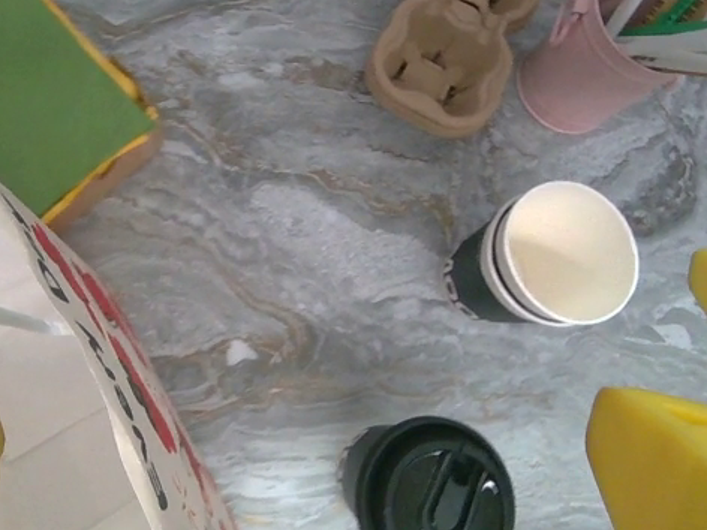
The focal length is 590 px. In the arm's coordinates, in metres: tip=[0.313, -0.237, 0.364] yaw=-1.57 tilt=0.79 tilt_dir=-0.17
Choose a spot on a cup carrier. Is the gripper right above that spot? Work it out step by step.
Cup carrier: at (463, 15)
Going straight down, the gripper lands at: (209, 410)
Error right in the image ≈ 0.187 m
Error up in the image ≈ 0.299 m
Image right, in the arm's axes = (cos(yaw), sin(yaw)) = (cos(-1.57), sin(-1.57)) = (0.001, -1.000)
Image up, in the arm's axes = (-sin(yaw), cos(yaw)) = (1.000, 0.001)
Move = error right × image right + error up × image up = 0.187 × (0.001, -1.000) + 0.299 × (1.000, 0.001) = (0.299, -0.187) m
Target = tip + move = (0.313, -0.237) + (0.299, -0.187) = (0.612, -0.424) m
Length of the move = √(0.299² + (-0.187)²) = 0.353 m
Lined up (within 0.02 m)? 0.353 ≥ 0.02, so no
